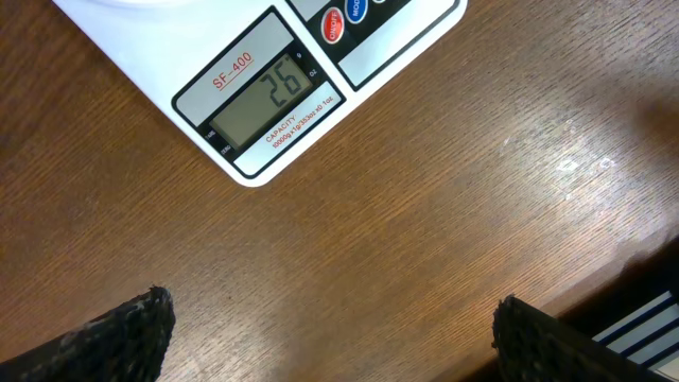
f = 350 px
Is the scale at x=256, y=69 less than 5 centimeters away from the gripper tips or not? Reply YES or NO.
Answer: NO.
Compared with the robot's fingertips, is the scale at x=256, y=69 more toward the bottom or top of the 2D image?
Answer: Top.
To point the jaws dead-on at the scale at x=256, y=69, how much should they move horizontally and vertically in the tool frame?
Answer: Left by 4.0 centimeters, up by 5.2 centimeters.
